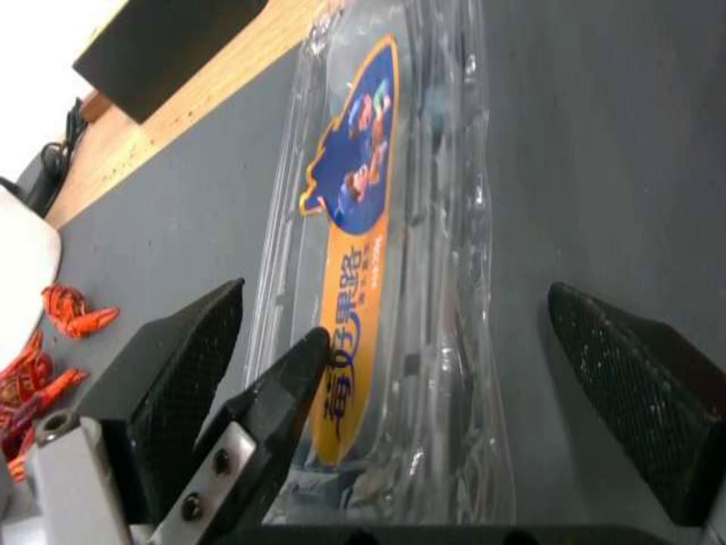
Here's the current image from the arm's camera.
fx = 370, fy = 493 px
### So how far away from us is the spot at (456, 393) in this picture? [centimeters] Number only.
13.6

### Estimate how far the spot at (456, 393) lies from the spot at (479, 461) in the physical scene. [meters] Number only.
0.019

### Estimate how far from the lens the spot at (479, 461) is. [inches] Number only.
5.0

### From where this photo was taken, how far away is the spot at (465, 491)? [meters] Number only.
0.126

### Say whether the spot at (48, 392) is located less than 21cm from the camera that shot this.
no

